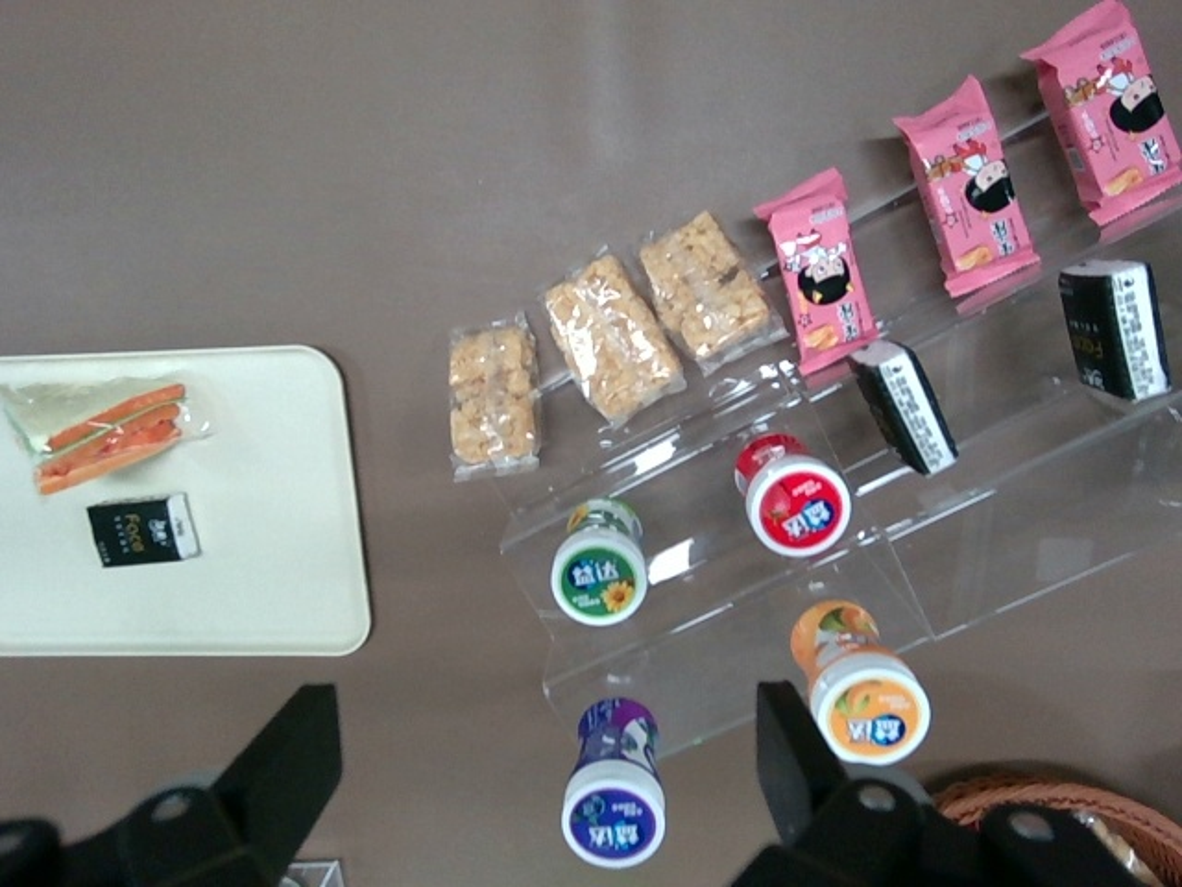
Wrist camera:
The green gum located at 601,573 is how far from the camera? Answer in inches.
15.9 in
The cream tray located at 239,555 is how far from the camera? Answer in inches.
23.9 in
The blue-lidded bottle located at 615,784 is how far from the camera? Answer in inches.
14.4 in
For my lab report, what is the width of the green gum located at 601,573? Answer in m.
0.053 m
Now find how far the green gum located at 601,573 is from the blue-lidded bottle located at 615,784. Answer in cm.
11.0 cm
